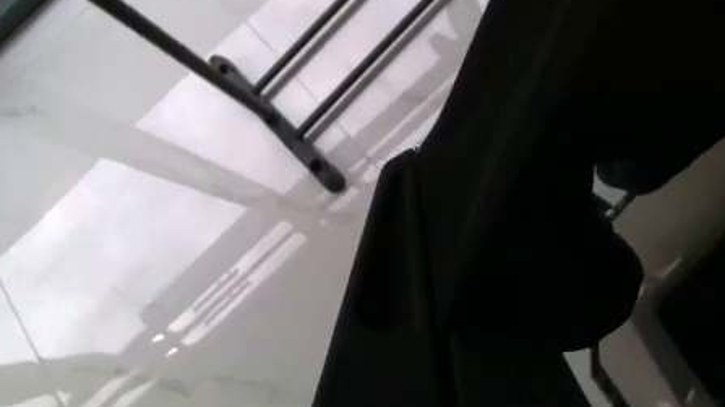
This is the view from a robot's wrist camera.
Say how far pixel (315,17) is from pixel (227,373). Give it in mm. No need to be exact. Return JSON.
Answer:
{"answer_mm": 692}
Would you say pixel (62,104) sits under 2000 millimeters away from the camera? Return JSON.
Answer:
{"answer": true}
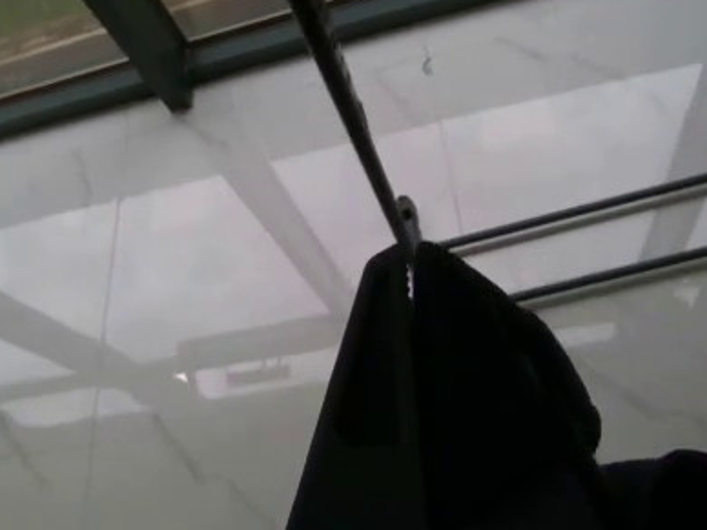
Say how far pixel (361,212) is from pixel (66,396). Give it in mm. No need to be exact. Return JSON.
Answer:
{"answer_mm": 683}
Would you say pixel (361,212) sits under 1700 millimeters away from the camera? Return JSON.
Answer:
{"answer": true}
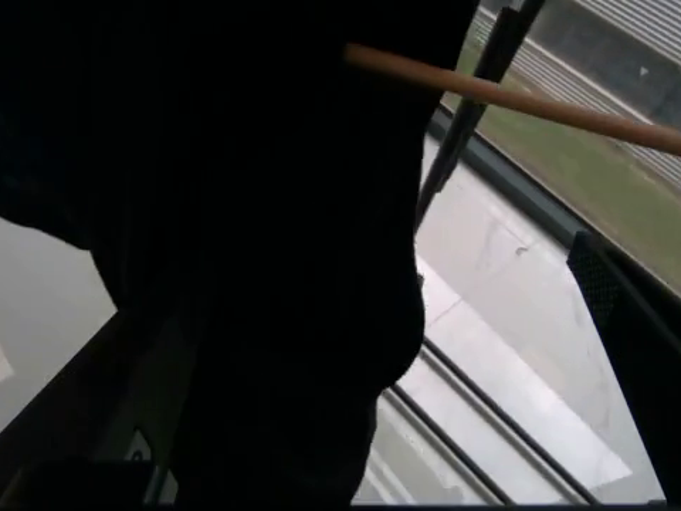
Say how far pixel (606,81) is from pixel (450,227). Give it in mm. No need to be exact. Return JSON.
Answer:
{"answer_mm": 535}
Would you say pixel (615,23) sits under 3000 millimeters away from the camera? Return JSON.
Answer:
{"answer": true}
